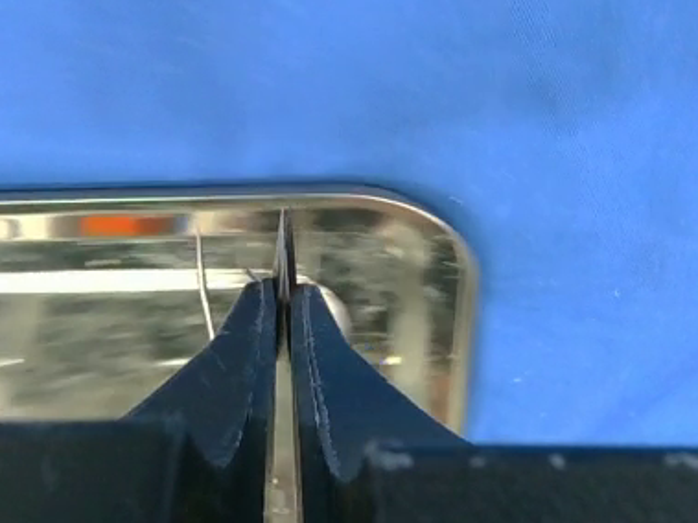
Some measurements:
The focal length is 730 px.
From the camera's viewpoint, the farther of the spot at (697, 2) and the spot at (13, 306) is the spot at (13, 306).
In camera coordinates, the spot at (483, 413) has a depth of 256 millimetres.
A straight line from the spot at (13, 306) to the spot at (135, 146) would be 78 millimetres long.
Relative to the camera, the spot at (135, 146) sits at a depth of 191 millimetres.
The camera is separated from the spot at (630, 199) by 204 millimetres.
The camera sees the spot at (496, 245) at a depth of 212 millimetres.
